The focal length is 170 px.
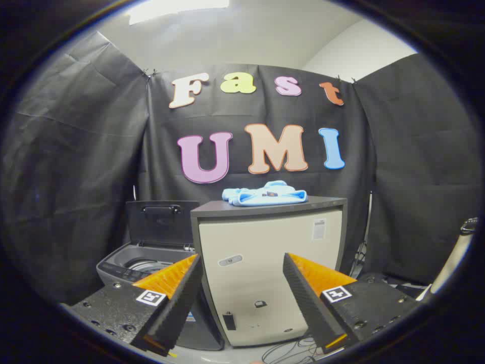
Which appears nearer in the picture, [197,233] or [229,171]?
[197,233]

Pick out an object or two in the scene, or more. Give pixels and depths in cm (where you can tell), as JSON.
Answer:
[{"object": "grey top-loading washing machine", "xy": [140, 266], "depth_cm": 52.6}, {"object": "beige cabinet", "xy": [266, 263], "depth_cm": 35.7}, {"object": "pale pole", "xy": [454, 258]}]

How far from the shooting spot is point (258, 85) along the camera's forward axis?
3.066ft

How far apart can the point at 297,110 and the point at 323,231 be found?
89.2 cm

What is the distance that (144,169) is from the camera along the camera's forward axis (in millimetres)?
838

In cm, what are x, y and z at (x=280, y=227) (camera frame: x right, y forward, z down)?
(8.6, 35.7, 11.6)

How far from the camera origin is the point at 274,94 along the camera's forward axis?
934mm

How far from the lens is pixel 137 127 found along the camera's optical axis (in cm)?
79.2

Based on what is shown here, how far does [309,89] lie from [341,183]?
799 mm

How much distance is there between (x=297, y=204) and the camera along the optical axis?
0.360 m

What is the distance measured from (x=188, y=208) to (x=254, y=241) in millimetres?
366

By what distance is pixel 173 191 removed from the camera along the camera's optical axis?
88.4cm

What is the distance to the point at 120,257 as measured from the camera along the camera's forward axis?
47.9 centimetres

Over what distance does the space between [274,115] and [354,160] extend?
63.3 centimetres

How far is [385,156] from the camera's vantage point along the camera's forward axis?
87.4 cm

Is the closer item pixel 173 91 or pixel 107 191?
pixel 107 191

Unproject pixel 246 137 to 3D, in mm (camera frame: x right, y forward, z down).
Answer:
(23, 878, -278)
